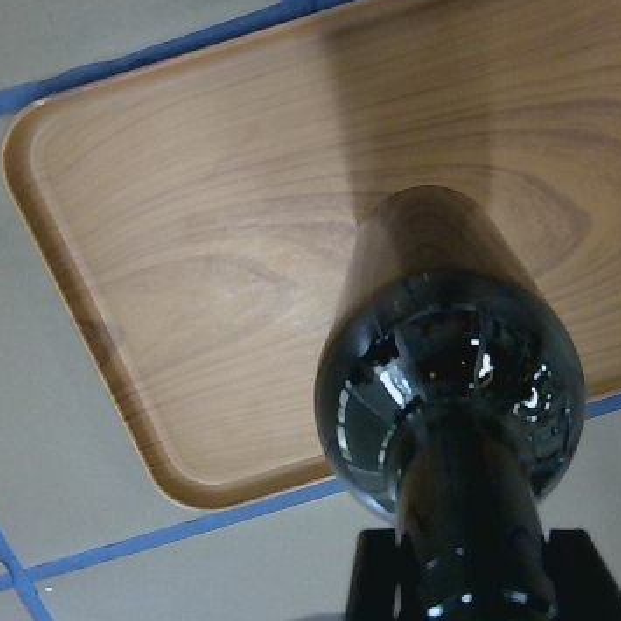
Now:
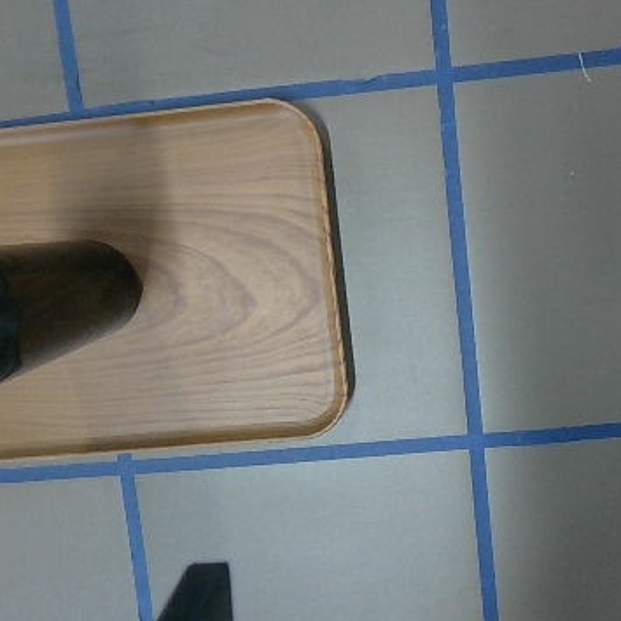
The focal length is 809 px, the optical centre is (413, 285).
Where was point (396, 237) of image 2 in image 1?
out of view
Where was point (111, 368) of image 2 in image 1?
hidden
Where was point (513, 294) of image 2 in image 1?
out of view
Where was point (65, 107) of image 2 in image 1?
out of view
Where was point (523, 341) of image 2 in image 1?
out of view
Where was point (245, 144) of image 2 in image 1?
[556, 2]
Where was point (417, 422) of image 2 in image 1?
out of view
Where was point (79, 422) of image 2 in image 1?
hidden
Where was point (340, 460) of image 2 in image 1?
out of view
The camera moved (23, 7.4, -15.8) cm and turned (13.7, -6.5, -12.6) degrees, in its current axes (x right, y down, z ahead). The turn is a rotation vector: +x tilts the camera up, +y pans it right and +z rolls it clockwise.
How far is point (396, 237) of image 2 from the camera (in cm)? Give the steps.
Match in image 1: out of view, so can't triangulate
Depth ≈ 52.7 cm
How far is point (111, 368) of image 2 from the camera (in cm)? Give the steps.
Match in image 1: hidden, so can't triangulate
Depth ≈ 54.9 cm
